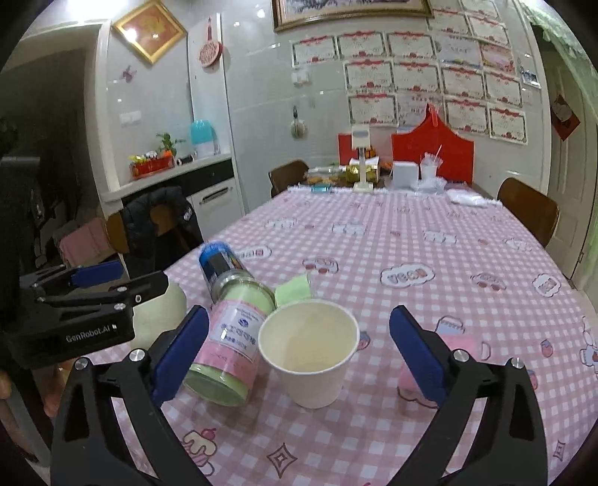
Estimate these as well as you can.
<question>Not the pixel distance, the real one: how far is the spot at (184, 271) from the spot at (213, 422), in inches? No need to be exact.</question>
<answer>13</answer>
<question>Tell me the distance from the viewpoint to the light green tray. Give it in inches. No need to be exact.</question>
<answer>light green tray not visible</answer>
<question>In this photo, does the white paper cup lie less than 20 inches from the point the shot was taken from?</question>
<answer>yes</answer>
